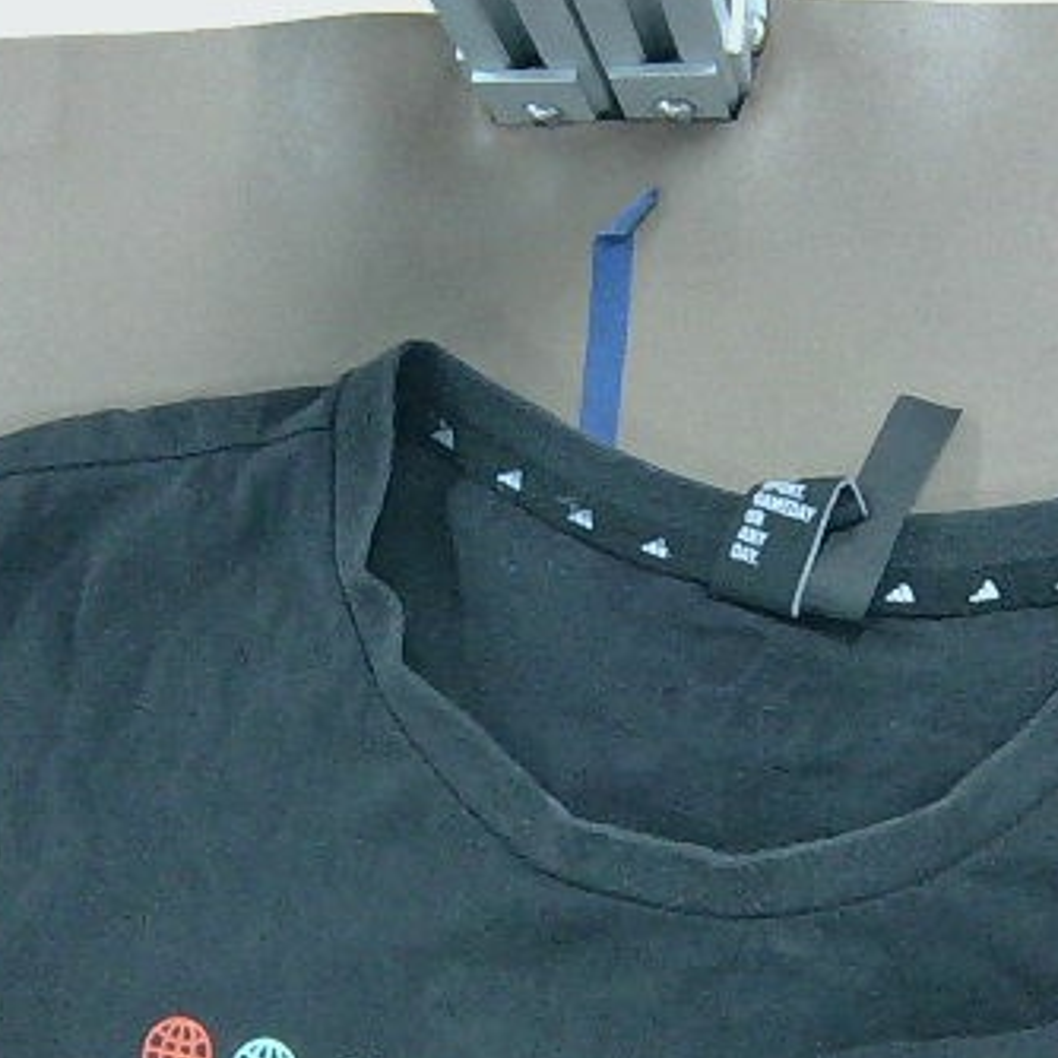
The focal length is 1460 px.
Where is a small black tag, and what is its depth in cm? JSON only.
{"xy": [764, 562], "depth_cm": 33.6}
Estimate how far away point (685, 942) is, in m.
0.34
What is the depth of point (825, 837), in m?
0.34
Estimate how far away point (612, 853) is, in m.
0.34
